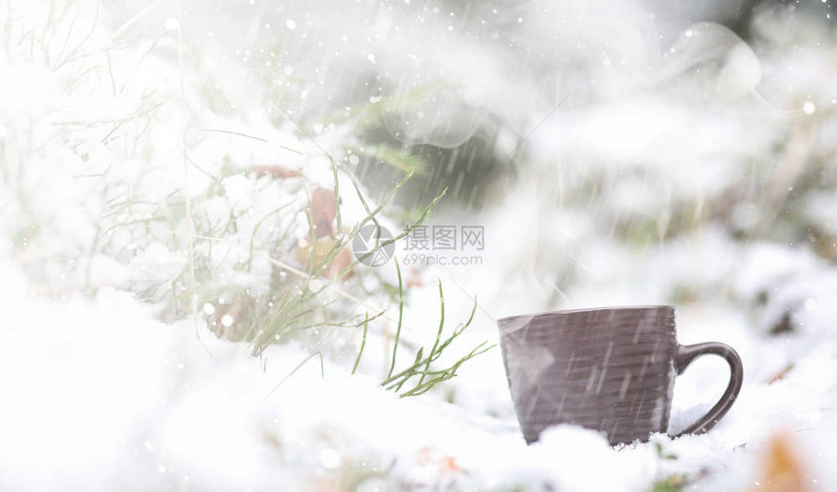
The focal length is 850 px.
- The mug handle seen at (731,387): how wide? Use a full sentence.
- To grasp the mug handle seen at (731,387), the gripper must open about 3.4 centimetres.
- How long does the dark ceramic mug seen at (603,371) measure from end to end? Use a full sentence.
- In the real world, the longest dimension of the dark ceramic mug seen at (603,371) is about 12.0 centimetres.
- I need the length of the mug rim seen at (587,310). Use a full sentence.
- The length of the mug rim seen at (587,310) is about 9.0 centimetres.
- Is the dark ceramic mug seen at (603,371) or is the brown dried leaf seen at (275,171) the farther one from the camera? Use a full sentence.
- Looking at the dark ceramic mug seen at (603,371) and the brown dried leaf seen at (275,171), the one further back is the brown dried leaf.
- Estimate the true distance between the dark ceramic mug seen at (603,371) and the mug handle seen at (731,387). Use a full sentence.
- A string stretched from the dark ceramic mug seen at (603,371) to the mug handle seen at (731,387) would measure 7.5 centimetres.
